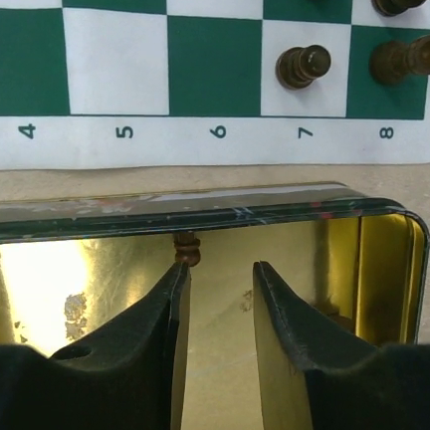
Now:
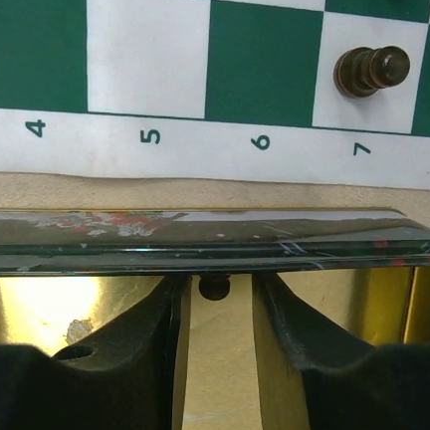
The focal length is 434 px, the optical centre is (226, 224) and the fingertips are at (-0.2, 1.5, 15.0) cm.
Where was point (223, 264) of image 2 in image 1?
[187, 225]
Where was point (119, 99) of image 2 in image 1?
[96, 102]
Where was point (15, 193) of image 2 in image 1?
[13, 188]
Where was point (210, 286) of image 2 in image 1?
[184, 253]
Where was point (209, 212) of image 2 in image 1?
[179, 194]
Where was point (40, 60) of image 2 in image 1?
[28, 74]
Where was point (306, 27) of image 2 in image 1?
[248, 33]
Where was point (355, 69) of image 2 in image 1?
[290, 65]
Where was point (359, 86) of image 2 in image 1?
[296, 79]
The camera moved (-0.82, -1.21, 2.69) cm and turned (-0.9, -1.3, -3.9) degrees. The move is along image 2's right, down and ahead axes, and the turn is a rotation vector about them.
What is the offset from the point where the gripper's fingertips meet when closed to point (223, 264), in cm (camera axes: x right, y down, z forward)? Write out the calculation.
Match in image 1: (187, 225)
Lens distortion: small
Corrected for the turn = (187, 225) rotated by (0.9, 1.3, 3.9) degrees = (197, 216)
Disparity in y = 216 - 264 = -48 px
Pixels from centre = 216 - 224 = -8 px
Depth = (focal length * move down - pixels from centre * move ahead) / disparity = (434 * (-1.21) - (-8) * 2.69) / (-48) = (-525.14 - (-21.52)) / (-48) = -503.62 / (-48) = 10.5 cm
Right of the camera = (x - centre x) * depth / focal length = (223 - 226) * 10.5 / 434 = -0.1 cm
Down from the camera = (y - centre y) * depth / focal length = (264 - 224) * 10.5 / 434 = 1.0 cm
From the fingertips = (right, down, depth) - fingertips = (-0.1, 1.0, 10.5) - (-0.2, 1.5, 15.0) = (0.1, -0.5, -4.5) cm
Between the fingers? no
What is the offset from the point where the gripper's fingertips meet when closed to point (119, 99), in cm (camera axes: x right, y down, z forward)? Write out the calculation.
Match in image 1: (96, 102)
Lens distortion: small
Corrected for the turn = (96, 102) rotated by (0.9, 1.3, 3.9) degrees = (115, 87)
Disparity in y = 87 - 99 = -12 px
Pixels from centre = 87 - 224 = -137 px
Depth = (focal length * move down - pixels from centre * move ahead) / disparity = (434 * (-1.21) - (-137) * 2.69) / (-12) = (-525.14 - (-368.53)) / (-12) = -156.61 / (-12) = 13.1 cm
Right of the camera = (x - centre x) * depth / focal length = (119 - 226) * 13.1 / 434 = -3.2 cm
Down from the camera = (y - centre y) * depth / focal length = (99 - 224) * 13.1 / 434 = -3.8 cm
From the fingertips = (right, down, depth) - fingertips = (-3.2, -3.8, 13.1) - (-0.2, 1.5, 15.0) = (-3.0, -5.3, -1.9) cm
Between the fingers? no
